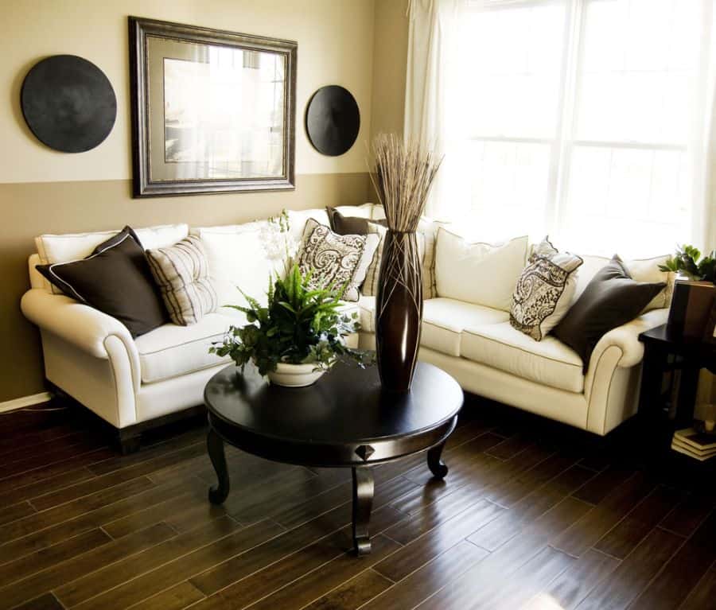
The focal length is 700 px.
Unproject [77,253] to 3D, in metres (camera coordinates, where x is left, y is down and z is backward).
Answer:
(1.42, -0.26, -3.55)

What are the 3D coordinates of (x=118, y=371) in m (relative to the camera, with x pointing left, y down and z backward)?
(1.07, 0.30, -3.13)

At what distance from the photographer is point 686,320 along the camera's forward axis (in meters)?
3.27

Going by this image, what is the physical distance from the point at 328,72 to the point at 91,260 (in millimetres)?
2440

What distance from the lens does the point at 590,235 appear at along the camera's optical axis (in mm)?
4297

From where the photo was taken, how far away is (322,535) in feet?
8.83

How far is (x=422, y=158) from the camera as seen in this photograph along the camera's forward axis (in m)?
2.59

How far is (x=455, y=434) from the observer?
3.66 metres

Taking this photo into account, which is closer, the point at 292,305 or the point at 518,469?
the point at 292,305

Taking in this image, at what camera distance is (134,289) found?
3432 mm

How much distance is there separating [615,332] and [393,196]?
137cm

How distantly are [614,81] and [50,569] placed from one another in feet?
12.4

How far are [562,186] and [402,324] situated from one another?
219cm

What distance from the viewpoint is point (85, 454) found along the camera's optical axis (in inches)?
129

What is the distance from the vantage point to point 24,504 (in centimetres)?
282

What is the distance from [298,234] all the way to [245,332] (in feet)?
6.17

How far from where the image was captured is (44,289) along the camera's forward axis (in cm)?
358

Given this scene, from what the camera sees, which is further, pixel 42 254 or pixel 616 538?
pixel 42 254

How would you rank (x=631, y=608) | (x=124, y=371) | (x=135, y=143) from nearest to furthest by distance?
(x=631, y=608)
(x=124, y=371)
(x=135, y=143)

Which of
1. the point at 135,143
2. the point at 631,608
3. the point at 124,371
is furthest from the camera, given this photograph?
the point at 135,143

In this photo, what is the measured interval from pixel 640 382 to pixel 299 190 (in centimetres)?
265

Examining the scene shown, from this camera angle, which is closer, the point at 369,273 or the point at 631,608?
the point at 631,608

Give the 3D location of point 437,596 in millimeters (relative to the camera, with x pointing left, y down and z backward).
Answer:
(-266, 980, -2357)
